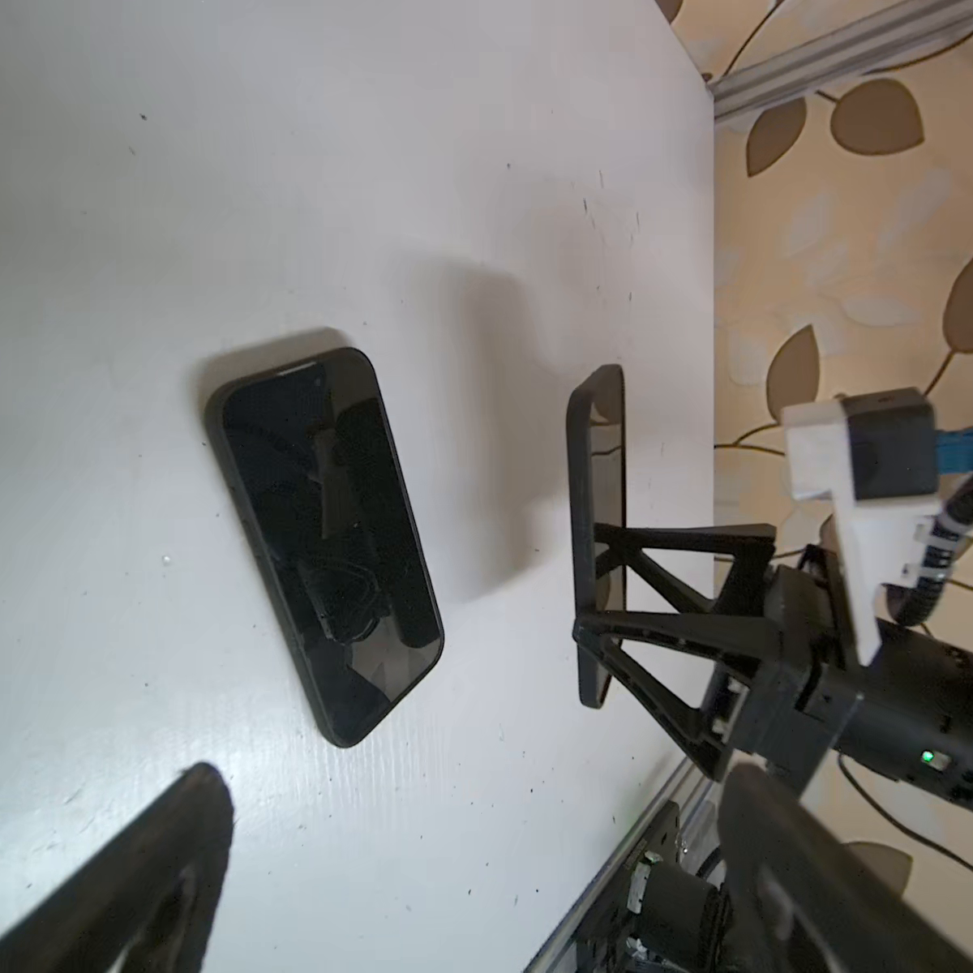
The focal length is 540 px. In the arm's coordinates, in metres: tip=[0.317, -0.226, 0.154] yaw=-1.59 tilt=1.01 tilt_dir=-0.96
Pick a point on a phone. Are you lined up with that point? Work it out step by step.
Phone: pixel (297, 423)
Going straight down, the gripper lands at: (140, 672)
Gap right in the picture: about 0.046 m
Gap up in the picture: about 0.080 m
Picture right, in the arm's axes = (cos(yaw), sin(yaw)) = (cos(-1.59), sin(-1.59)) = (-0.019, -1.000)
Picture up, in the arm's axes = (-sin(yaw), cos(yaw)) = (1.000, -0.019)
Move = gap right * picture right + gap up * picture up = 0.046 * (-0.019, -1.000) + 0.080 * (1.000, -0.019) = (0.079, -0.048) m
New position = tip + move = (0.317, -0.226) + (0.079, -0.048) = (0.396, -0.274) m
Length of the move = sqrt(0.079^2 + (-0.048)^2) = 0.092 m
Lined up (within 0.02 m)? 0.092 >= 0.02, so no
